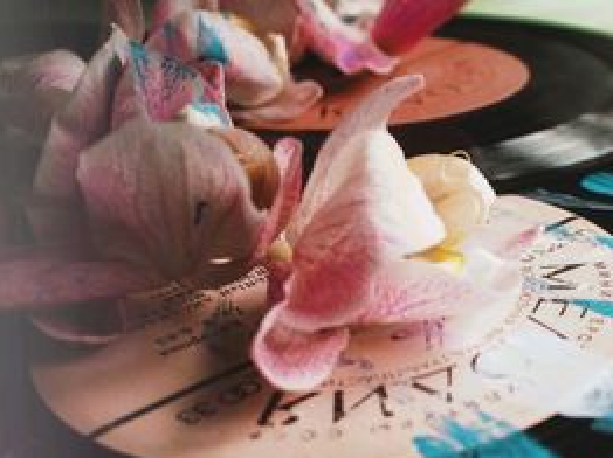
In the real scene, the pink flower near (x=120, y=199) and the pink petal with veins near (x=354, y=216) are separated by 31 mm, point to point.
